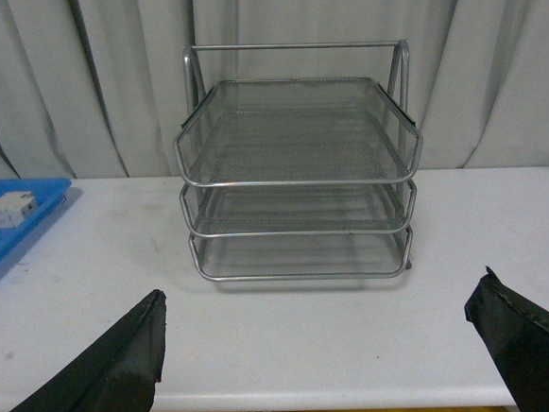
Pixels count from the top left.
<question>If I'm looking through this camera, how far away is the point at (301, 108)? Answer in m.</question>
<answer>Roughly 0.642 m from the viewpoint.</answer>
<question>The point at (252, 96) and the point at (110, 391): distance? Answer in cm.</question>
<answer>Approximately 60.6 cm.</answer>
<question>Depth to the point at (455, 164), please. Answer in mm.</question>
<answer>I'd estimate 717 mm.</answer>
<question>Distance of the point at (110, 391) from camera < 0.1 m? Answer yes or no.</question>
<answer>Yes.</answer>
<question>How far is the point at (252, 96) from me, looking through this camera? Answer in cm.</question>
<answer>63.6 cm.</answer>
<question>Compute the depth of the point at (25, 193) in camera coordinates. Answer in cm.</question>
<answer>Its depth is about 63.4 cm.</answer>
